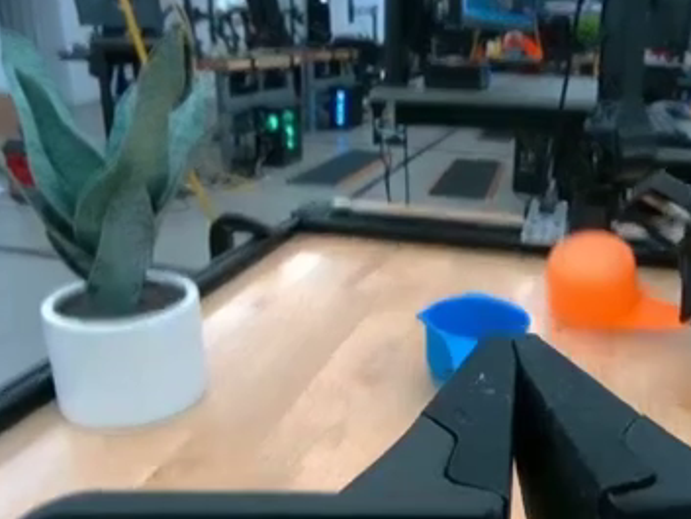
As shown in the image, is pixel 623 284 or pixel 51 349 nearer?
pixel 51 349

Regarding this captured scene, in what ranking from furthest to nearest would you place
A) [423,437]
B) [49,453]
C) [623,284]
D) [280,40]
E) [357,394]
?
1. [280,40]
2. [623,284]
3. [357,394]
4. [49,453]
5. [423,437]

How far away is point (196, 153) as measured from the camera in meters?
0.440

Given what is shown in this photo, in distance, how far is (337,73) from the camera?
5680mm

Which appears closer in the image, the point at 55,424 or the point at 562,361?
the point at 562,361

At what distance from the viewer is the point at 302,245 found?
0.794m

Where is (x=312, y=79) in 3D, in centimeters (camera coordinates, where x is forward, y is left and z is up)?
(557.4, 26.2, 154.9)

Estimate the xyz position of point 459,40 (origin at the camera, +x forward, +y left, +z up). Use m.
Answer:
(1.189, -0.218, 0.418)

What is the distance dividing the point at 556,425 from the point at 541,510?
17 mm

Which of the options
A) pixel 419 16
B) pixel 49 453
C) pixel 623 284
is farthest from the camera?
pixel 419 16

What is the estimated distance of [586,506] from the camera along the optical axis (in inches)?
2.43

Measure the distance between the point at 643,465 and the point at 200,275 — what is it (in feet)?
2.078

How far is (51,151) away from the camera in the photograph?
1.350ft

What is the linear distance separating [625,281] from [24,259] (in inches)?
128.23

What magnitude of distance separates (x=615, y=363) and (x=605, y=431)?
0.470 meters

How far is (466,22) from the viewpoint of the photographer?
106.7cm

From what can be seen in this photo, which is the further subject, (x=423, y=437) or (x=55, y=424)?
(x=55, y=424)

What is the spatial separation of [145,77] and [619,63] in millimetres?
509

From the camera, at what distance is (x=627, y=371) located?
0.479 meters

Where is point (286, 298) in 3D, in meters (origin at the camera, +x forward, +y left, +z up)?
(0.640, 0.054, -0.038)

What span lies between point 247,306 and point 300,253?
16.1 centimetres

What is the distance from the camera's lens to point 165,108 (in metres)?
0.373

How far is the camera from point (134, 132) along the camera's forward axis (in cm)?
37.8
